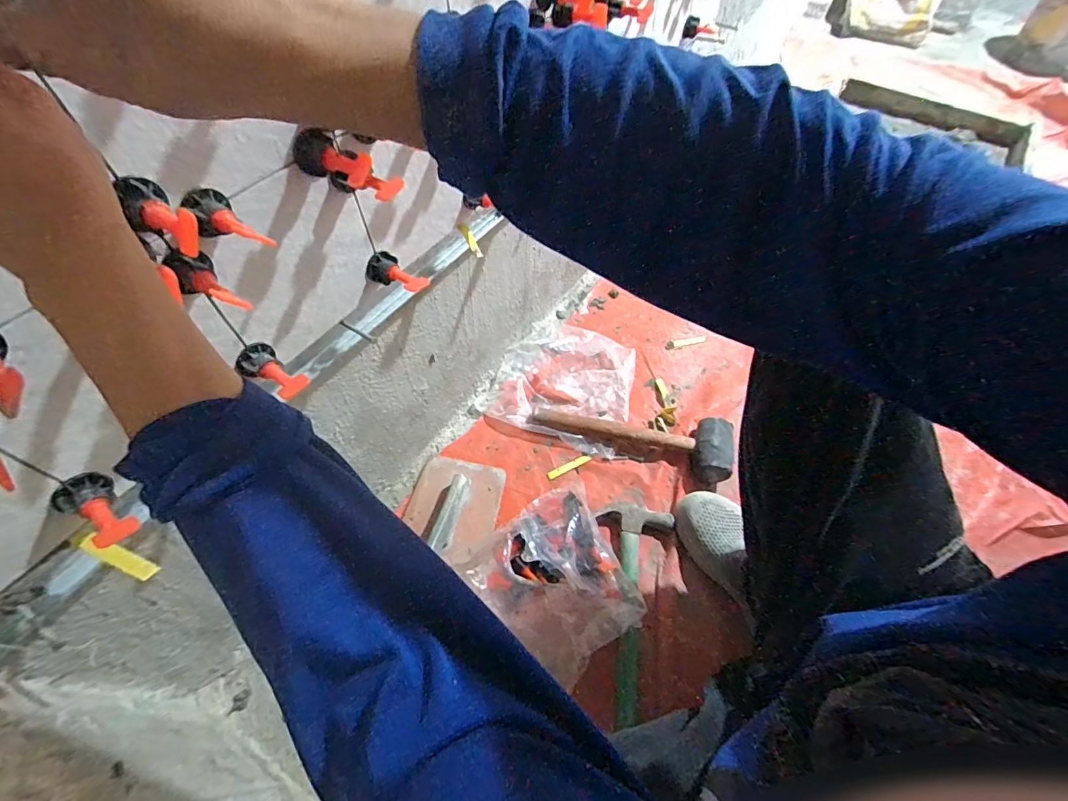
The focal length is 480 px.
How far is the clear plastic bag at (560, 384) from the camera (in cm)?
88.3
